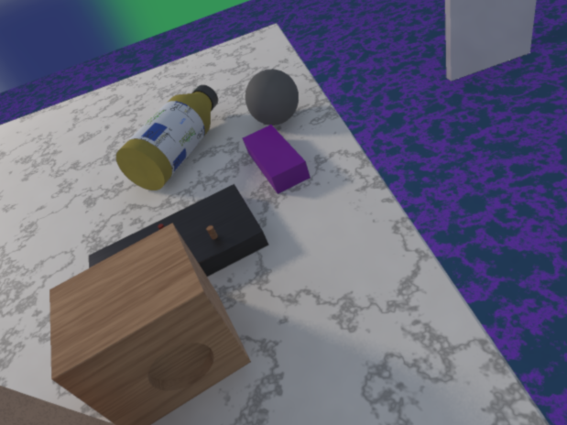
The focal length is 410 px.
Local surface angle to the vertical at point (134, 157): 0 deg
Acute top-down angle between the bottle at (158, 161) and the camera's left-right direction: 69 deg
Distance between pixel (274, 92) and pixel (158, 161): 13cm
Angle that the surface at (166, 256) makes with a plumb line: 90 deg
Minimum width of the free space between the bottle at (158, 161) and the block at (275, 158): 6cm
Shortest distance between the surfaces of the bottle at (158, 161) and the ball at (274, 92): 5cm
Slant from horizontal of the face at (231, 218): 0 deg
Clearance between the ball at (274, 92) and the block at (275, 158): 1cm
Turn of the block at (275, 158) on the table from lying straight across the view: 67 deg
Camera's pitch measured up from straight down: 51 deg
